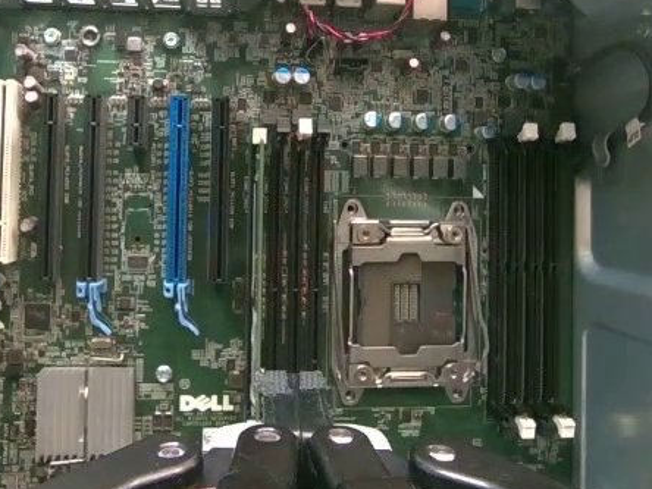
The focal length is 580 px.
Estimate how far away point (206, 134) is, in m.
0.290
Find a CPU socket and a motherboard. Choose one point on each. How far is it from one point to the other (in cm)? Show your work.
CPU socket: pixel (406, 313), depth ~ 29.2 cm
Motherboard: pixel (216, 218), depth ~ 28.3 cm
Offset in the image plane ~ 10.7 cm
Depth offset = 29.2 - 28.3 = 0.9 cm
Distance = sqrt(offset in the image plane**2 + depth offset**2) = sqrt(10.7**2 + 0.9**2) = 10.7 cm
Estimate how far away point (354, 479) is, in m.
0.084
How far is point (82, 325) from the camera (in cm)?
28.1
